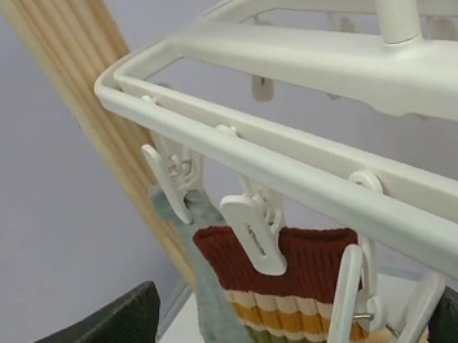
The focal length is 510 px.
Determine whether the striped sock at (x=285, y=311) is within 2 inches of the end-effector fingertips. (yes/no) No.
